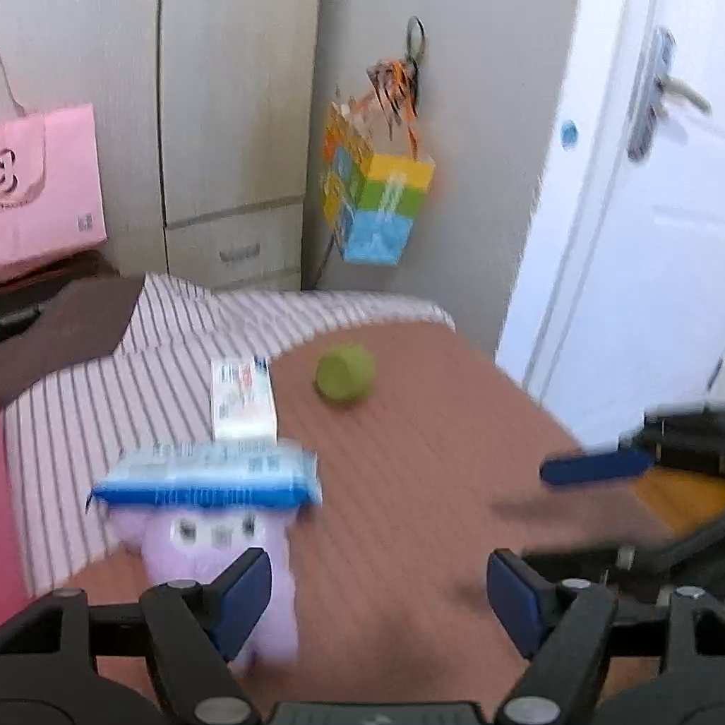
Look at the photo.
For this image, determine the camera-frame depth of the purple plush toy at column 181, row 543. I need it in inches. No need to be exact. Roughly 9 inches.
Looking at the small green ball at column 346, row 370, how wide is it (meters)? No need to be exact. Roughly 0.04 meters.
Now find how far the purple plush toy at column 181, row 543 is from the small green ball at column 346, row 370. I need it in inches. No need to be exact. Roughly 7 inches.
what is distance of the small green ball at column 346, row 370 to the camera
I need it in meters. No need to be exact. Roughly 0.37 meters.
